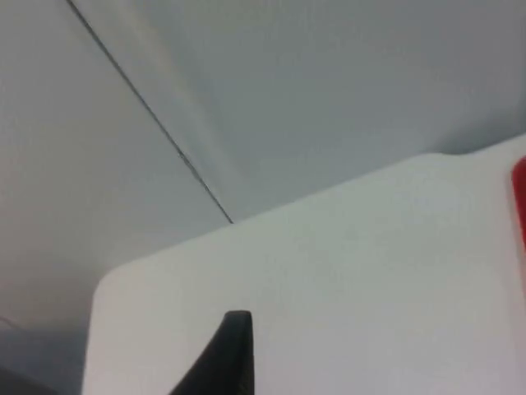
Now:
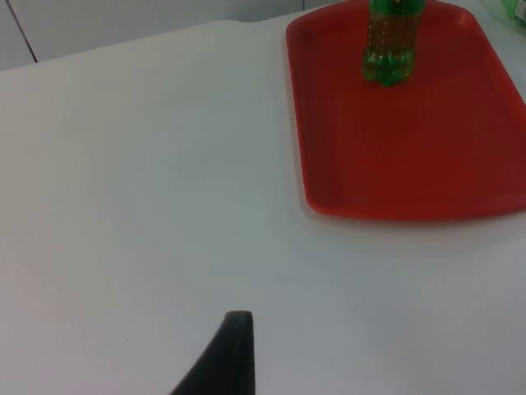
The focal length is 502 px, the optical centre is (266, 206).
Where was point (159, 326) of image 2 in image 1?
out of view
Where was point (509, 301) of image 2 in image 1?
out of view
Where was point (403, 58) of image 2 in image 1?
out of view
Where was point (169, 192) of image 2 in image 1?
out of view
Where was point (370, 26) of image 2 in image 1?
out of view
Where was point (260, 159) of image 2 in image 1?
out of view
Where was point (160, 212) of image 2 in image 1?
out of view
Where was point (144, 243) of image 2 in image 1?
out of view
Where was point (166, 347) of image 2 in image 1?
out of view
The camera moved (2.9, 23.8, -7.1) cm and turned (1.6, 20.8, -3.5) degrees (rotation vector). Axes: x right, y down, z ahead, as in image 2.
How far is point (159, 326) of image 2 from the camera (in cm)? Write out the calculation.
In image 1: out of view, so can't triangulate
Depth ≈ 43.1 cm
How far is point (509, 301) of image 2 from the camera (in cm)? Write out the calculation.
In image 1: out of view, so can't triangulate
Depth ≈ 42.7 cm
